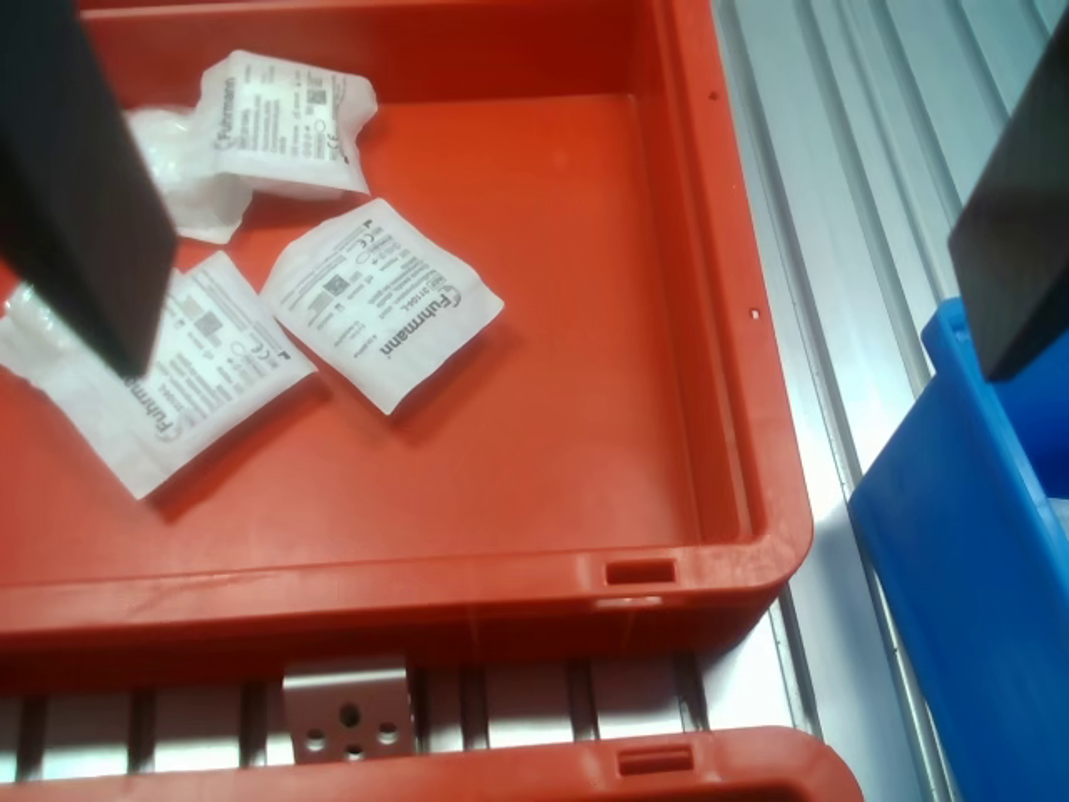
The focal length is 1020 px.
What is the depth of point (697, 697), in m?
0.377
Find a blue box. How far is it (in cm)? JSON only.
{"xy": [956, 522], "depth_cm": 33.1}
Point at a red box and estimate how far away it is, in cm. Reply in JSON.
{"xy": [588, 492], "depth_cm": 41.1}
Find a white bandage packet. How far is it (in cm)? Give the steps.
Position in the image: (364, 291)
Edges: (324, 359), (427, 240)
Apparent span = sqrt((427 - 324)**2 + (359 - 240)**2) = 157 px
True span ~ 6.7 cm
Distance from the camera = focal length * true span / apparent span = 1020 * 6.7 / 157 = 43.5 cm
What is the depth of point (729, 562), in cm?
31.7
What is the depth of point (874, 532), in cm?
39.2
